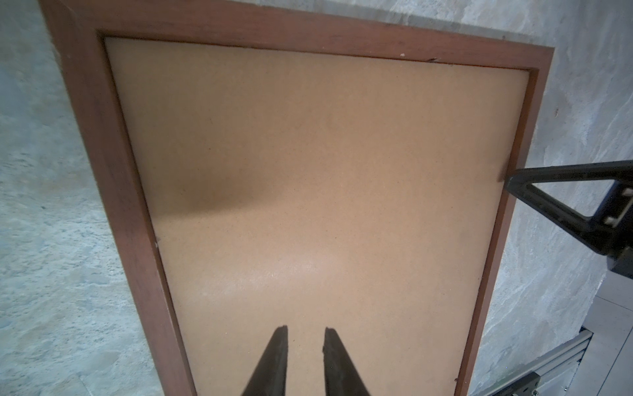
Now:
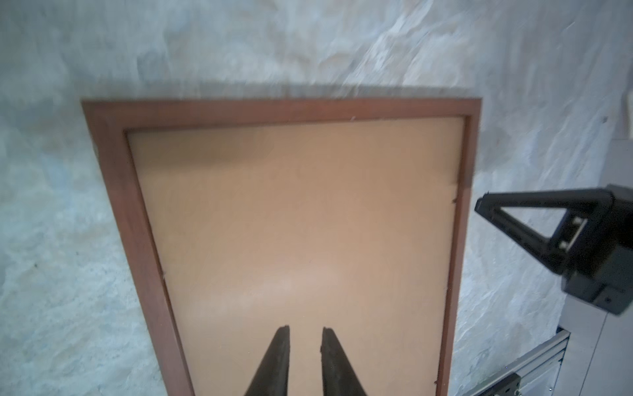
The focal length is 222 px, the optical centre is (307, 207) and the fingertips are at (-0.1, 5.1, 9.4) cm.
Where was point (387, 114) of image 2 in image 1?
[443, 54]
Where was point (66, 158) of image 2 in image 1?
[20, 72]
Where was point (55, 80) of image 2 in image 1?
out of view
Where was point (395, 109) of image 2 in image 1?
[454, 48]
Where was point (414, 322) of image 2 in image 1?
[442, 315]
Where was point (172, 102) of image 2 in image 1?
out of view
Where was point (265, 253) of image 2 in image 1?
[283, 223]
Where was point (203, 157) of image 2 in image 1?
[209, 87]
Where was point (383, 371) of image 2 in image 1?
[403, 366]
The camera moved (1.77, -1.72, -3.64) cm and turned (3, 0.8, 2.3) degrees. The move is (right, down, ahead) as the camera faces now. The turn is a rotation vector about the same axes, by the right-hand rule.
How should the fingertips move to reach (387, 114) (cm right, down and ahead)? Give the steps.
Same point in image 1: (443, 54)
Lens distortion: small
Corrected for the turn = (443, 54) rotated by (-3, -0.8, -2.3) degrees = (429, 67)
Disparity in y = 67 - 114 = -47 px
Pixels from centre = 67 - 207 = -140 px
Depth = (focal length * move down - pixels from centre * move ahead) / disparity = (222 * (-1.72) - (-140) * (-3.64)) / (-47) = (-381.84 - 509.6) / (-47) = -891.44 / (-47) = 19.0 cm
Right of the camera: about 6.8 cm
Down from the camera: about -7.5 cm
Offset = (right, down, depth) - fingertips = (6.8, -7.5, 19.0) - (-0.1, 5.1, 9.4) = (6.9, -12.6, 9.6) cm
Between the fingers? no
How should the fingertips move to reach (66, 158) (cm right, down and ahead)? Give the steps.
Same point in image 1: (20, 72)
Lens distortion: small
Corrected for the turn = (20, 72) rotated by (-3, -0.8, -2.3) degrees = (15, 97)
Disparity in y = 97 - 158 = -61 px
Pixels from centre = 97 - 207 = -110 px
Depth = (focal length * move down - pixels from centre * move ahead) / disparity = (222 * (-1.72) - (-110) * (-3.64)) / (-61) = (-381.84 - 400.4) / (-61) = -782.24 / (-61) = 12.8 cm
Right of the camera: about -14.0 cm
Down from the camera: about -2.7 cm
Offset = (right, down, depth) - fingertips = (-14.0, -2.7, 12.8) - (-0.1, 5.1, 9.4) = (-13.9, -7.8, 3.4) cm
Between the fingers? no
